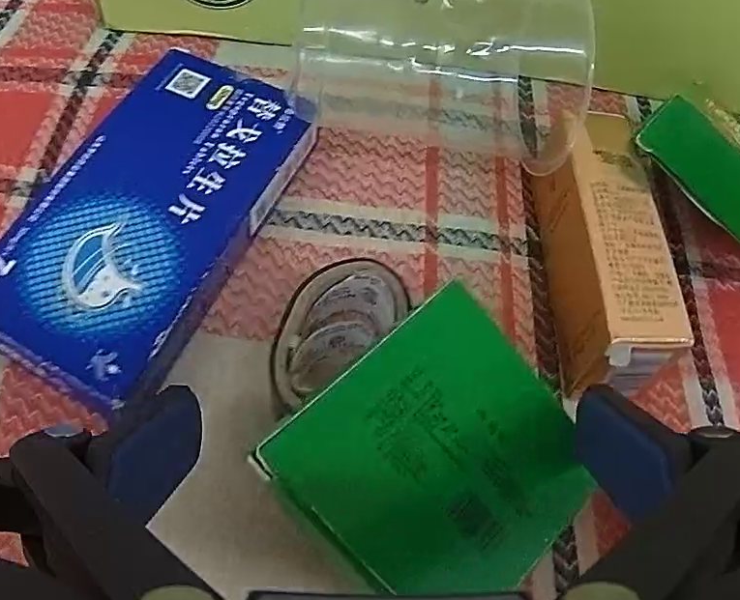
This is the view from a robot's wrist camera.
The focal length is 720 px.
Who's closer to the camera, the spot at pixel (x=631, y=235) or the spot at pixel (x=66, y=52)? the spot at pixel (x=631, y=235)
Guess how far the spot at pixel (x=472, y=29) is from the lens. Give it in centimetres. ~18.8 cm
Check whether the distance from the camera to the spot at pixel (x=726, y=14) is below 50 cm. Write 1 for yes and 0 for no. 1
Say which is more distant from the camera: the spot at pixel (x=135, y=327) or the spot at pixel (x=665, y=558). the spot at pixel (x=135, y=327)
